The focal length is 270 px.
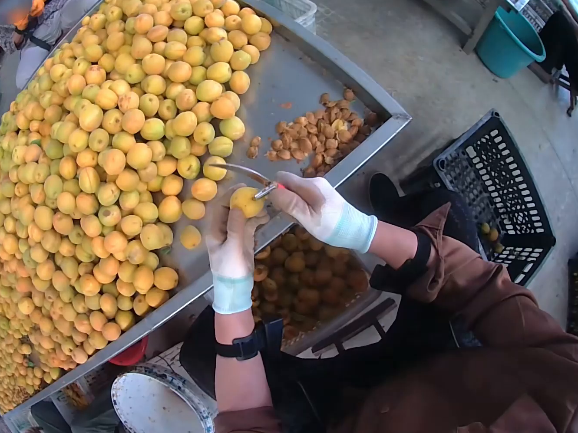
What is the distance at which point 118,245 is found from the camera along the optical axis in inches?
14.75

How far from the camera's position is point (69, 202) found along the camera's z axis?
1.153ft

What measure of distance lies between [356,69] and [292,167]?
0.217 meters

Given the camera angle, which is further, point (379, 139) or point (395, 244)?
point (379, 139)

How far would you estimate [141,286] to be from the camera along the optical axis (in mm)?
406

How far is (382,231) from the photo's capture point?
1.062 ft

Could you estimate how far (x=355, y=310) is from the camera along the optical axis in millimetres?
554

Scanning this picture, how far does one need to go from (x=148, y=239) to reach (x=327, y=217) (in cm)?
29.0

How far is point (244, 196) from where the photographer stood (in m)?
0.322

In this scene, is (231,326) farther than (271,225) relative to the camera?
No

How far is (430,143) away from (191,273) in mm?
865

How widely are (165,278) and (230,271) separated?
0.607 feet

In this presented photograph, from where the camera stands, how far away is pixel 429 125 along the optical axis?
0.837 metres

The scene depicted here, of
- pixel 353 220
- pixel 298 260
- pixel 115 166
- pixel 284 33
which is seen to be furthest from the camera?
pixel 298 260

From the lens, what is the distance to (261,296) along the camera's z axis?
638 mm

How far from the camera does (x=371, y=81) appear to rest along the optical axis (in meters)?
0.413

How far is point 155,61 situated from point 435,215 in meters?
0.534

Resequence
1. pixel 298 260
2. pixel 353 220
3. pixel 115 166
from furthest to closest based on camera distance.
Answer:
pixel 298 260 → pixel 115 166 → pixel 353 220

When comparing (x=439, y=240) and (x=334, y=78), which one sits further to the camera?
(x=334, y=78)

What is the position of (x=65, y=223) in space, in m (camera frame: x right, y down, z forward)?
(-0.408, 0.019, 0.364)

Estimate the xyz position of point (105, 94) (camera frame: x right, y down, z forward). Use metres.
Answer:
(-0.316, -0.218, 0.351)

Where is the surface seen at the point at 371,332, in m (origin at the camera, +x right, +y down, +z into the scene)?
(0.266, 0.355, 0.748)

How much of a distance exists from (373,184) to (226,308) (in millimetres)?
641
